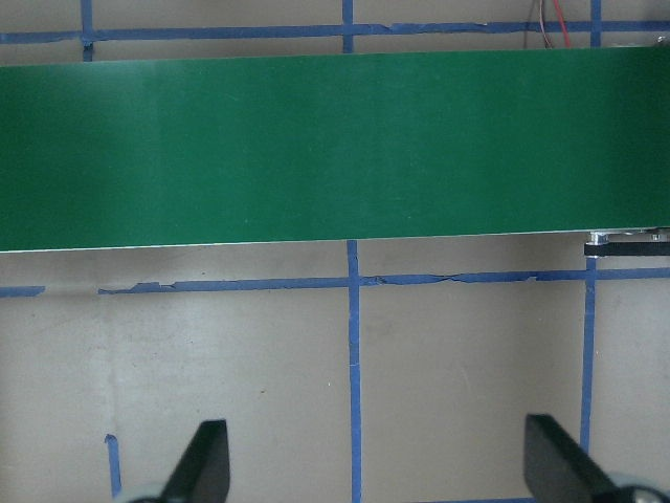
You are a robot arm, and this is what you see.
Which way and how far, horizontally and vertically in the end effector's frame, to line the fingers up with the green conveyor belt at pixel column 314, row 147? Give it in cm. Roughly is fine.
3 cm to the left, 12 cm up.
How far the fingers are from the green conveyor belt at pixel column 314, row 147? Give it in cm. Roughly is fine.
About 28 cm.
